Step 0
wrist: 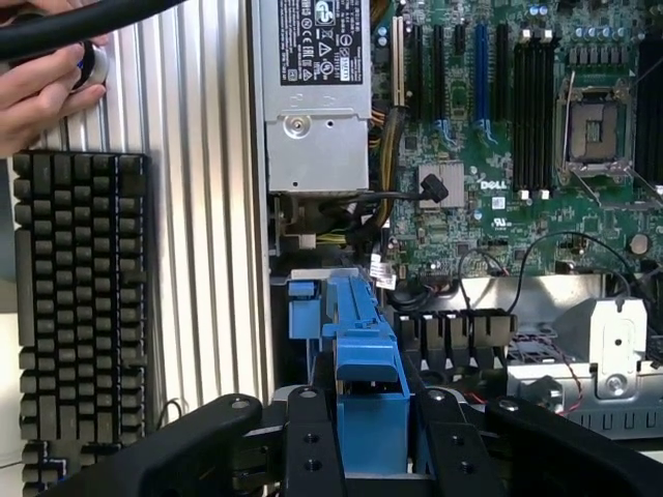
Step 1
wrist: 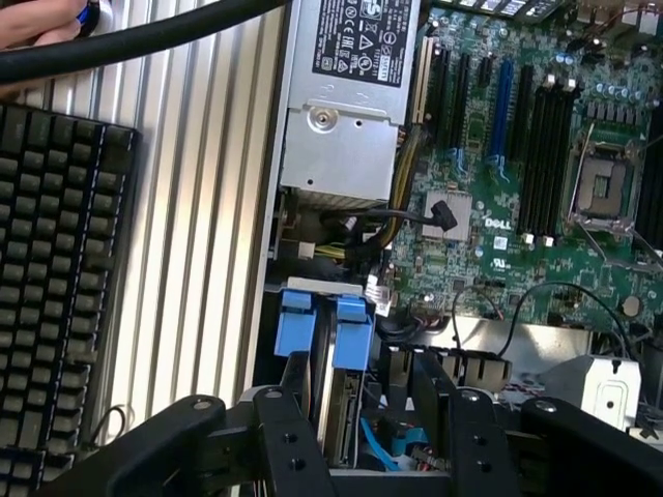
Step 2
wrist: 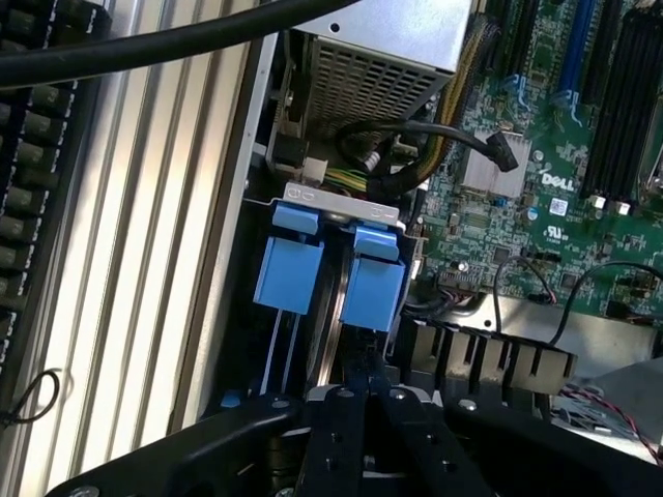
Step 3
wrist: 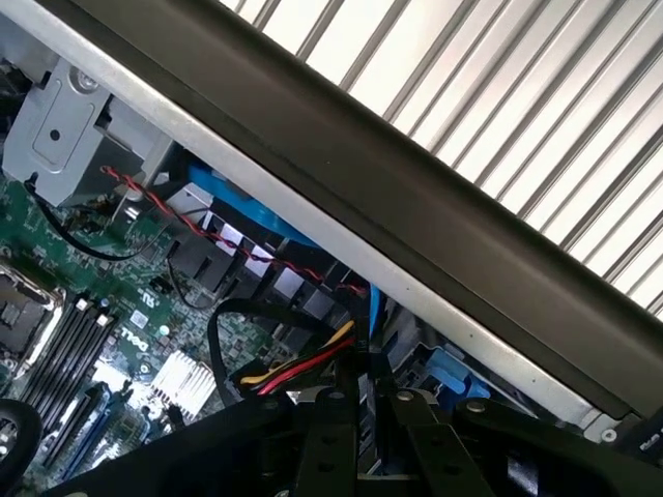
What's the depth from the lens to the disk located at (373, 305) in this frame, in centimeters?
It's 21.1 centimetres away.

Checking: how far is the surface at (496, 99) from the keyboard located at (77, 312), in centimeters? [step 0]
45.7 centimetres or so.

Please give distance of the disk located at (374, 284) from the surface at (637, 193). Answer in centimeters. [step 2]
The distance is about 27.8 centimetres.

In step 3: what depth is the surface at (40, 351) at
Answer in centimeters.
Roughly 34.8 centimetres.

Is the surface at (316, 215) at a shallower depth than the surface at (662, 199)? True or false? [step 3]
true

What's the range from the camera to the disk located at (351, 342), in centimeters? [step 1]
24.2 centimetres from the camera.

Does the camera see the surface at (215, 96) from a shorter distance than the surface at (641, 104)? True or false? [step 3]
true

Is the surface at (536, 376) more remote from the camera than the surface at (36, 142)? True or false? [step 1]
true

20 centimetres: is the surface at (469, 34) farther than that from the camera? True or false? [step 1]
true

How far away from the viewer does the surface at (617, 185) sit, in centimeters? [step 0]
Maybe 41.1 centimetres.

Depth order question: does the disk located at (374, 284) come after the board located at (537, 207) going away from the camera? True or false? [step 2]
false

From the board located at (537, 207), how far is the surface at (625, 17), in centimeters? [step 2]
About 15.4 centimetres apart.

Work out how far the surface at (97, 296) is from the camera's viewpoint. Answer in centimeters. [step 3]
The depth is 33.6 centimetres.

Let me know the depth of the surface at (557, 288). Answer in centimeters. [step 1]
Approximately 40.3 centimetres.

